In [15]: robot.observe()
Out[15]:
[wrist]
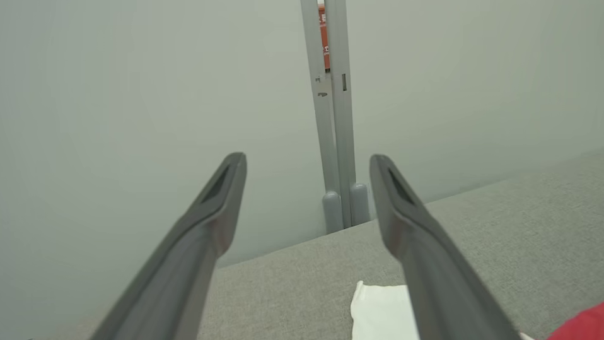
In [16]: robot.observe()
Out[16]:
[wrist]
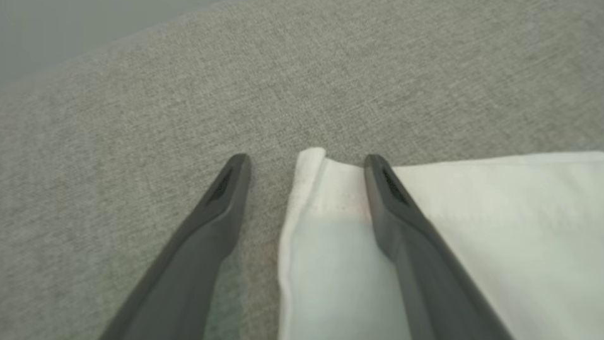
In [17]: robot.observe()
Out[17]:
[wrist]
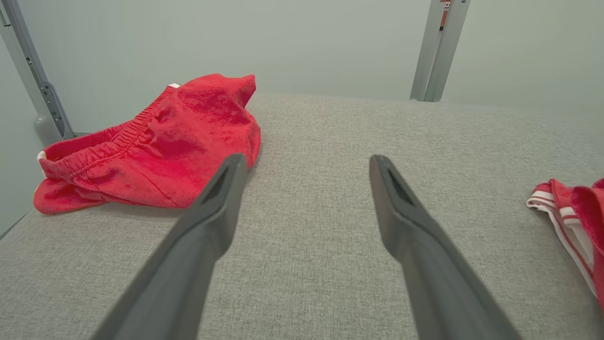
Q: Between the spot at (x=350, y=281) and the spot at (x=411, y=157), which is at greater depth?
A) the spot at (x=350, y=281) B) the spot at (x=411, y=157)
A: B
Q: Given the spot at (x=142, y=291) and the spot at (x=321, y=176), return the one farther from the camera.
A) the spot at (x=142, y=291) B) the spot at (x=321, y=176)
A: B
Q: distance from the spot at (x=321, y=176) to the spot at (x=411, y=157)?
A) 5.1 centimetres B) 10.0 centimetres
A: B
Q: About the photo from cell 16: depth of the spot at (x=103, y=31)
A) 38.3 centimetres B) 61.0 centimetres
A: A
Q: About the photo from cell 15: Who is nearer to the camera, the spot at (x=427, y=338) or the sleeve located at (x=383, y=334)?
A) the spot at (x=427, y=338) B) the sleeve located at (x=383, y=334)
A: A
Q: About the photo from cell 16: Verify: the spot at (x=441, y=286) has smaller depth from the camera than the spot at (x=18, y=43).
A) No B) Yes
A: B
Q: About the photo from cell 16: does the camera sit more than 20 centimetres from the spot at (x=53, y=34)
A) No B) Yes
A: B
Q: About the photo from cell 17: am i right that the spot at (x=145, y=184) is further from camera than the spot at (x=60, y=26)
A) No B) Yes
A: A
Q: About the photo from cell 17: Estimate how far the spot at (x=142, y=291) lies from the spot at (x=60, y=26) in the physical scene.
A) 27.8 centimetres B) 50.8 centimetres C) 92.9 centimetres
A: C
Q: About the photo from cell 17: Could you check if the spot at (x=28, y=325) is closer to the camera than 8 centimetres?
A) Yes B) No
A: B
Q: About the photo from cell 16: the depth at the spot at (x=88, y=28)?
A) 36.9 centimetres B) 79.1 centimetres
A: A
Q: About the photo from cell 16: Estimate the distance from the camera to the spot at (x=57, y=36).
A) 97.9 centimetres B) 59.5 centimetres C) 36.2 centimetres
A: C
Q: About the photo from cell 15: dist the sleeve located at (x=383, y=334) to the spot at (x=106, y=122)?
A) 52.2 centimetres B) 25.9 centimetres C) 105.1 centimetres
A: A
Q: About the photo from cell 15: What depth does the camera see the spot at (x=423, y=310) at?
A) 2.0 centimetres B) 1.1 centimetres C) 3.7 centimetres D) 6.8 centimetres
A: D
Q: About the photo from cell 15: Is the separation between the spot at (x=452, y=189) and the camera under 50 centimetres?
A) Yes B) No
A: B
